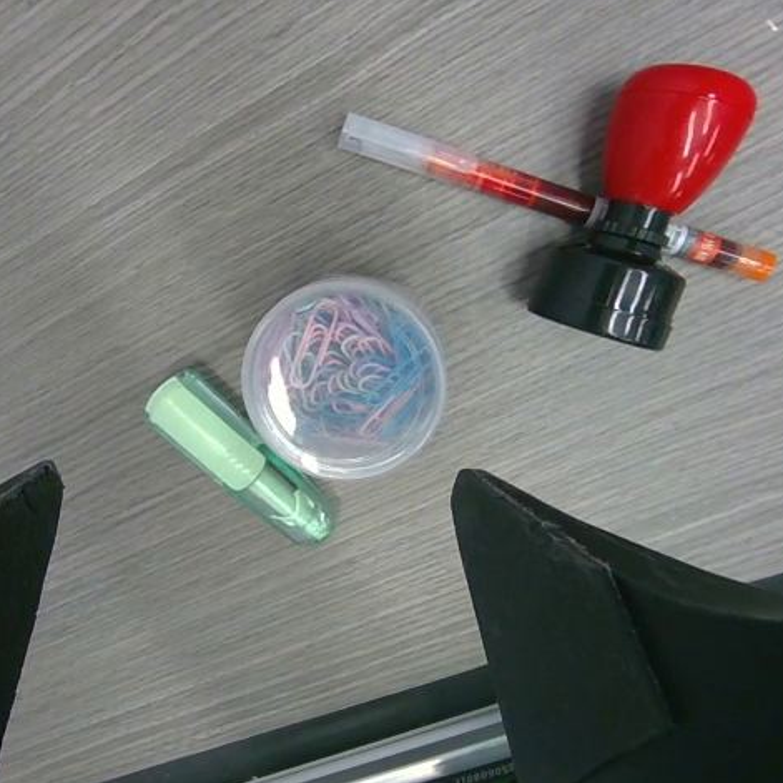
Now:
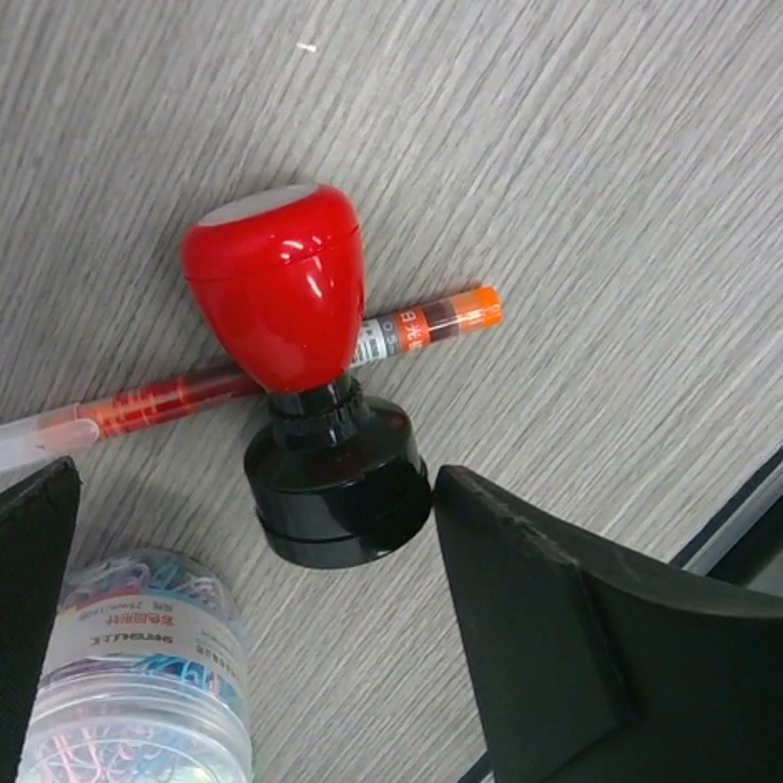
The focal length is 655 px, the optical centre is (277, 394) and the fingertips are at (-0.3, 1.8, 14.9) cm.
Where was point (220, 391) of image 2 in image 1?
[554, 209]
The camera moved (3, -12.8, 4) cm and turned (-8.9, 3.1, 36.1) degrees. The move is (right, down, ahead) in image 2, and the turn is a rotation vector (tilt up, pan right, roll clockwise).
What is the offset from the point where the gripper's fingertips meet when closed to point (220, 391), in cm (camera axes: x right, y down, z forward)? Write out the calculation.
Same point in image 1: (554, 209)
Lens distortion: small
With the camera's turn undone = (554, 209) rotated by (8.9, -3.1, -36.1) degrees = (332, -25)
Shift in y = -25 - 391 = -416 px
Pixels from centre = -25 - 394 = -419 px
Depth = (focal length × move down - pixels from centre × move ahead) / shift = (655 × (-12.8) - (-419) × 4) / (-416) = (-8384 - (-1676)) / (-416) = -6708 / (-416) = 16.1 cm
Right of the camera = (x - centre x) × depth / focal length = (220 - 277) × 16.1 / 655 = -1.4 cm
Down from the camera = (y - centre y) × depth / focal length = (391 - 394) × 16.1 / 655 = -0.1 cm
Offset = (right, down, depth) - fingertips = (-1.4, -0.1, 16.1) - (-0.3, 1.8, 14.9) = (-1.1, -1.9, 1.2) cm
Between the fingers? no
